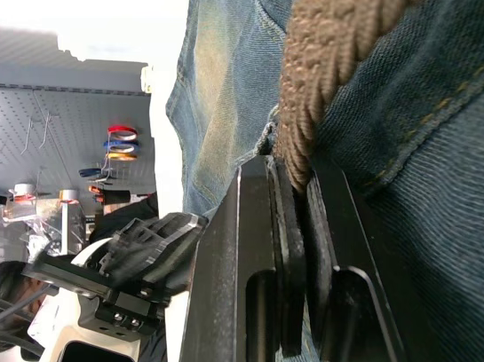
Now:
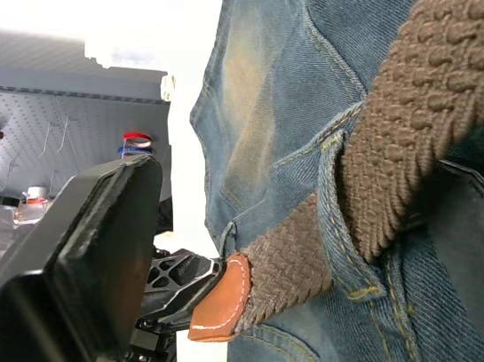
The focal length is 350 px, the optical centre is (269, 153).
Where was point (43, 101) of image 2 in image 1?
[21, 96]
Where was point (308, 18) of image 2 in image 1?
[258, 2]
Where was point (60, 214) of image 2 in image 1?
on the gripper
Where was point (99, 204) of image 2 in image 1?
on the gripper
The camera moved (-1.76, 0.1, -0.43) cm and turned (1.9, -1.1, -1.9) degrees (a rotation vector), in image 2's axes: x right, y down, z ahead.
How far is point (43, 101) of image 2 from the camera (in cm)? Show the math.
Same point in image 1: (21, 96)
Lens distortion: small
With the camera's turn undone = (21, 96) rotated by (-1.9, 1.1, 1.9) degrees = (34, 101)
Disparity in x = 34 - 43 = -9 px, too small to triangulate
Estimated depth ~ 86.4 cm
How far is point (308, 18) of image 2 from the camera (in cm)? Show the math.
Same point in image 1: (258, 2)
Lens distortion: small
With the camera's turn undone = (258, 2) rotated by (-1.9, 1.1, 1.9) degrees = (270, 15)
Disparity in x = 270 - 308 = -38 px
Pixels from centre = 270 - 269 = 1 px
Depth = (focal length * move right - pixels from centre * move ahead) / disparity = (350 * (-1.76) - 1 * (-0.43)) / (-38) = (-616 - (-0.43)) / (-38) = -615.57 / (-38) = 16.2 cm
